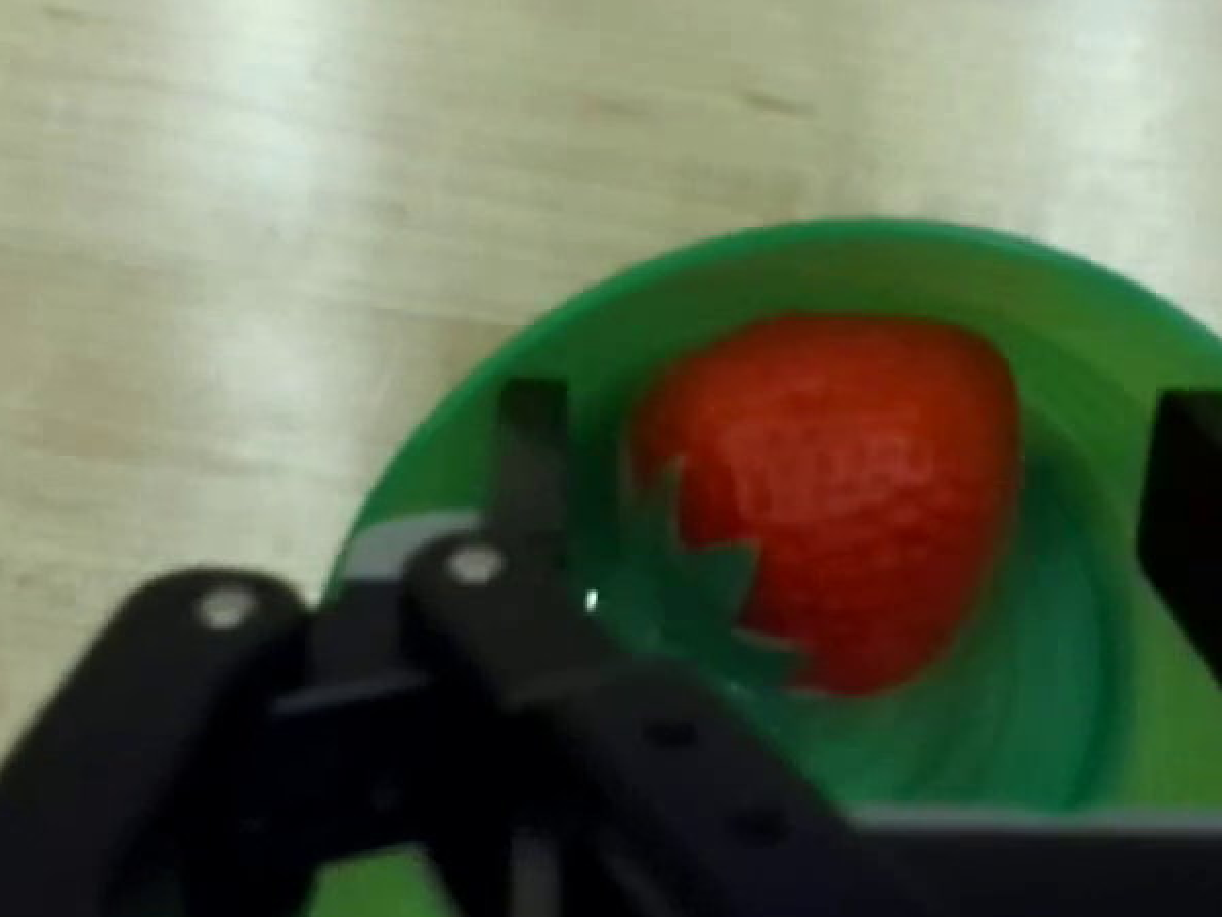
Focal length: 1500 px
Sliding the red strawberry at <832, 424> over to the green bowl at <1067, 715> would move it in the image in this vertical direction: down.
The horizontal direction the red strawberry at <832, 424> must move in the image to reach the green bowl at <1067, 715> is right.
